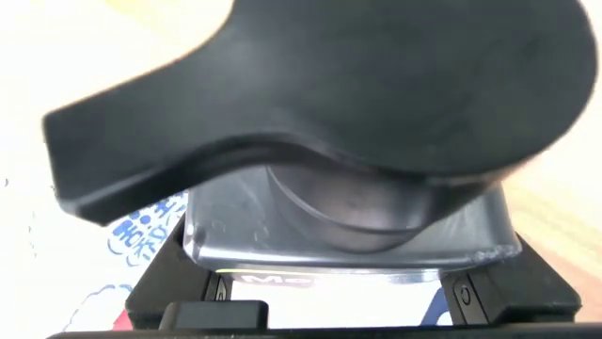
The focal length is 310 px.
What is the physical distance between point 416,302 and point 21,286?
0.308 metres

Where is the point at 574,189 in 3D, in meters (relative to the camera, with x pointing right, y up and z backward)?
(0.328, -0.027, -0.362)

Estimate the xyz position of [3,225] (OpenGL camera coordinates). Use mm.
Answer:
(-261, -51, -266)

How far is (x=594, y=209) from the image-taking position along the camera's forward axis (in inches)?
14.29

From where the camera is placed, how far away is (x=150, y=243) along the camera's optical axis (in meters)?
0.257

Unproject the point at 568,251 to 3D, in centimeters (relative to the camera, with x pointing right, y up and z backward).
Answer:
(31.2, -9.8, -35.2)

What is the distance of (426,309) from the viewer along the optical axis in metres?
0.218

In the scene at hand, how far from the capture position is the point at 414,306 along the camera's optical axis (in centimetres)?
21.7

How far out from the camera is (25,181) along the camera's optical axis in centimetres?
29.1

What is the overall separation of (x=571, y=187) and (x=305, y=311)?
36.0cm

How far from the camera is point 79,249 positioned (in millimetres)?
263

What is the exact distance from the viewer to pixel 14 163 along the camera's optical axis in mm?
299

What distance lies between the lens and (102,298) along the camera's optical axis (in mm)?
237

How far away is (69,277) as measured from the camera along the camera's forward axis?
0.249 m

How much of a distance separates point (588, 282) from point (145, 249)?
18.02 inches

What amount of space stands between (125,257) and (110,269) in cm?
1.5
